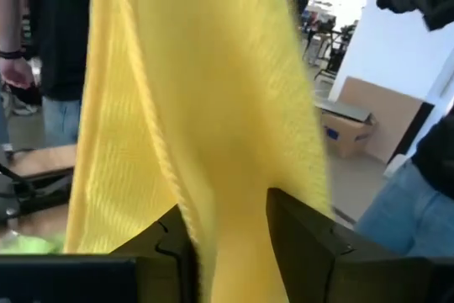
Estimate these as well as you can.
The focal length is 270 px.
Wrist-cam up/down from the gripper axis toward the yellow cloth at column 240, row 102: up
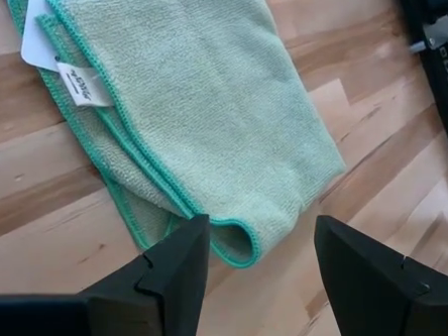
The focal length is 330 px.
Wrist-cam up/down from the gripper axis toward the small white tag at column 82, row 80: up
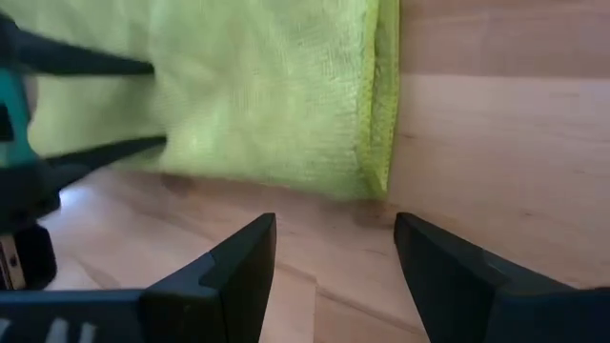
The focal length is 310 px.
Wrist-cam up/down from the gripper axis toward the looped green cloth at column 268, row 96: up
